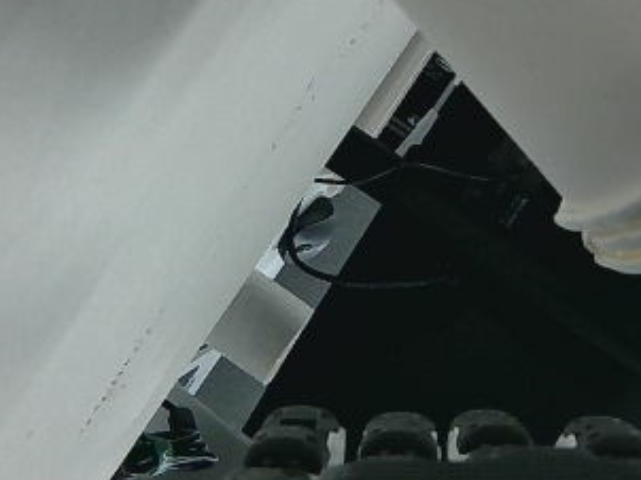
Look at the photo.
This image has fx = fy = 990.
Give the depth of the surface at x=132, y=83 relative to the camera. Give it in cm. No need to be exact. Depth: 24 cm.
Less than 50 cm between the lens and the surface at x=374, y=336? no
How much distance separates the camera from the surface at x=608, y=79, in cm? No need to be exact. It's about 13 cm away.
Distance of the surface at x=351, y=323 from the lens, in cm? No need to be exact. Close to 77 cm.
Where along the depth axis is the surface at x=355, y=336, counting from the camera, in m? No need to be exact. 0.77 m or so.
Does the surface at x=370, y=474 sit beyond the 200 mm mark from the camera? no
